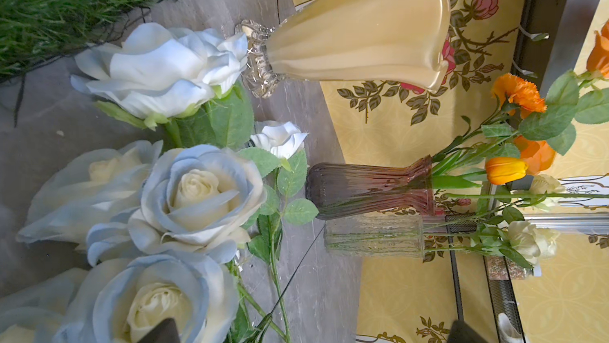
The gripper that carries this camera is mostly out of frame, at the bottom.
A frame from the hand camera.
Q: Give me the side offset to the cream-amber vase, measured from the fingertips.
A: Right 0.061 metres
Q: How far must I push the gripper forward so the fingertips line up with the cream-amber vase?
A: Around 0.240 metres
